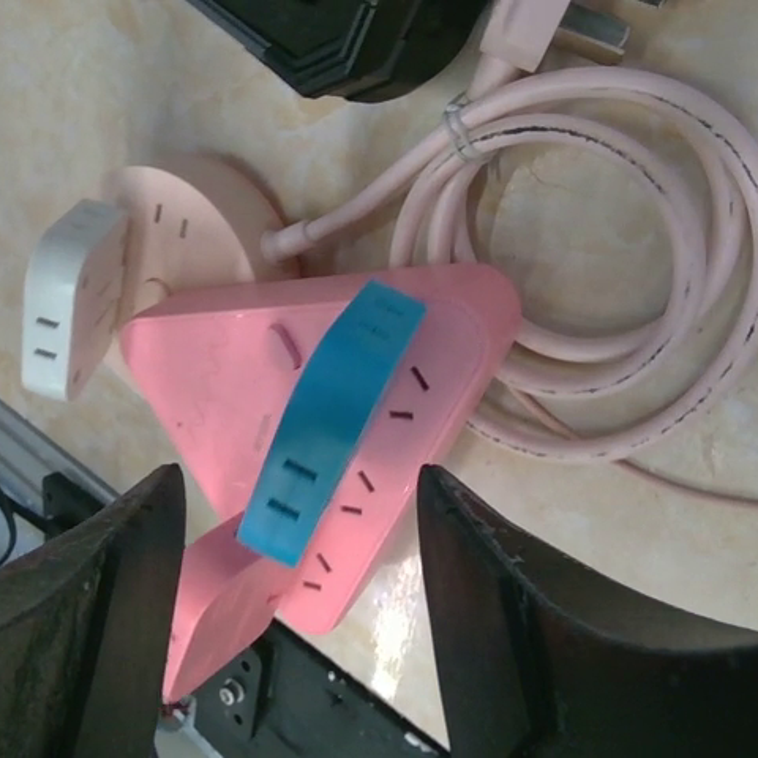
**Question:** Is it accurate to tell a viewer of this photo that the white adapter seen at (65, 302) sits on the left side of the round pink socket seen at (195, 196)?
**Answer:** Yes.

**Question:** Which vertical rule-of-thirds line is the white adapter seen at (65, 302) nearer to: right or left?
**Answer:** Left.

